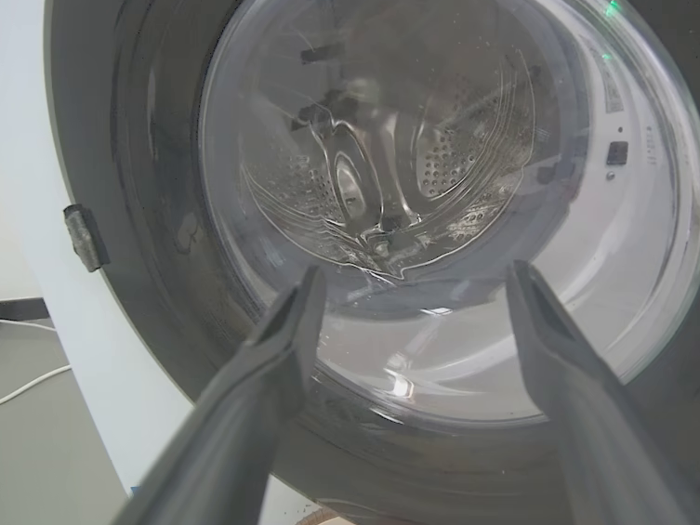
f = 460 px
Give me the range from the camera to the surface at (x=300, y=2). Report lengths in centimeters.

Maybe 33.3 centimeters.

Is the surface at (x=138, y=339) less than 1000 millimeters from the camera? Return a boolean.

true

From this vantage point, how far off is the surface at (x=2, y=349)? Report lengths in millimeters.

Roughly 1013 millimeters from the viewpoint.

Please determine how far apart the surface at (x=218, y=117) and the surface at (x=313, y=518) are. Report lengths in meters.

I get 0.374 meters.

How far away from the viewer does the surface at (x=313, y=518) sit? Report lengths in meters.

Depth: 0.459 meters.

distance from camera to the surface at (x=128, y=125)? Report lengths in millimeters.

Roughly 329 millimeters.

